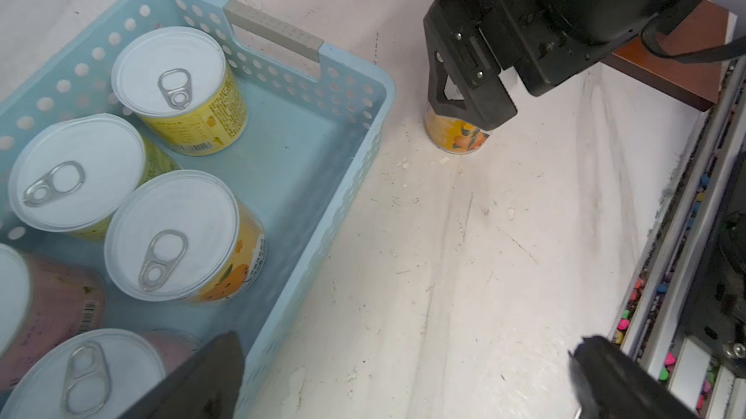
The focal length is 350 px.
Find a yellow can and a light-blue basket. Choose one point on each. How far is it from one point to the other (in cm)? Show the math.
Yellow can: pixel (172, 76), depth ≈ 25.4 cm
Light-blue basket: pixel (299, 159), depth ≈ 30.4 cm
Gap in the image plane ≈ 9.6 cm
Depth gap = 30.4 - 25.4 = 5.0 cm
Total distance = sqrt(gap in the image plane^2 + depth gap^2) = sqrt(9.6^2 + 5.0^2) = 10.8 cm
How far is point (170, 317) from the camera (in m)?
0.247
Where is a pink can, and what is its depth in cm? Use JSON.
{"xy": [7, 303], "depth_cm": 18.9}
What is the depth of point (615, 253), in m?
0.302
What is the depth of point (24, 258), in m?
0.198
